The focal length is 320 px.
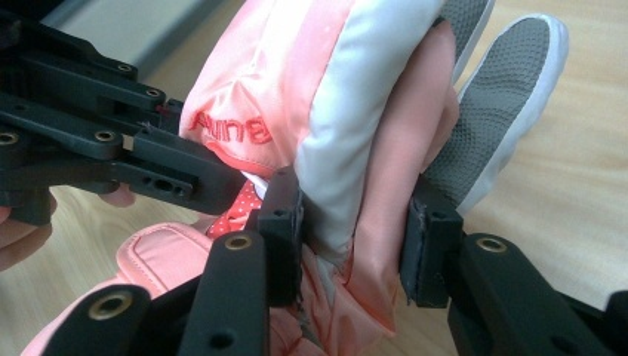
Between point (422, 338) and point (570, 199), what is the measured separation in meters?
0.110

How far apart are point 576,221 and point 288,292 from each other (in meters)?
0.172

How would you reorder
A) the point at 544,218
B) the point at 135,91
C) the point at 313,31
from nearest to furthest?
1. the point at 313,31
2. the point at 135,91
3. the point at 544,218

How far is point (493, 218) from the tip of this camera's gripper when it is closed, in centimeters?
11.8

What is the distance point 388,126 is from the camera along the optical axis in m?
0.080

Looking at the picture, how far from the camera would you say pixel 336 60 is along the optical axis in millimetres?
69

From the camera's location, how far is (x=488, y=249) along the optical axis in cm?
6.7

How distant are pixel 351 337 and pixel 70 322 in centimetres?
6.8

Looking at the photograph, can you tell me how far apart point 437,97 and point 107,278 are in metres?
0.276

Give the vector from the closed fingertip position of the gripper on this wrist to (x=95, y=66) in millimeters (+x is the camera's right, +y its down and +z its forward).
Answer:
(-101, -54, 22)

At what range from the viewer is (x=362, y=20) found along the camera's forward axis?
6.5 cm

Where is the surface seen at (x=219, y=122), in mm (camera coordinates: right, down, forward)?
(-27, -16, 93)

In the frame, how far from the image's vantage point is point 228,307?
1.98 inches

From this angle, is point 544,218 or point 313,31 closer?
point 313,31

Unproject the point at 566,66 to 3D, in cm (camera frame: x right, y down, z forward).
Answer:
(17.1, -7.5, 21.5)

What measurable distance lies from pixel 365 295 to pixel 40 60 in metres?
0.142

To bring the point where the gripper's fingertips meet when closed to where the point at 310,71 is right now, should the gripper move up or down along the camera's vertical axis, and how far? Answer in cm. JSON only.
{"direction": "up", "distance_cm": 3.1}

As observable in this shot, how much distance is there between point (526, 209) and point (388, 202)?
0.458ft

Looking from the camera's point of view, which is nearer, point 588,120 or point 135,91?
point 135,91

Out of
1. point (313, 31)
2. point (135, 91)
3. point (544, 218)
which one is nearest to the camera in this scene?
point (313, 31)

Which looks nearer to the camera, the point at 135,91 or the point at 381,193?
the point at 381,193

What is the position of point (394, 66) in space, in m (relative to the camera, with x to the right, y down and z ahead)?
(0.018, -0.024, 0.070)

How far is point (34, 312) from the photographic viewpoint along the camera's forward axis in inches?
10.07

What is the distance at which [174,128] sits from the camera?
0.370 feet

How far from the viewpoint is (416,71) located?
0.251ft

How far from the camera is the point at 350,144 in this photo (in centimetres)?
7.5

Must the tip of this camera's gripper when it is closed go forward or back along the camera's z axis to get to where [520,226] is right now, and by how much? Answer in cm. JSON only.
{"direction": "forward", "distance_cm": 6.3}
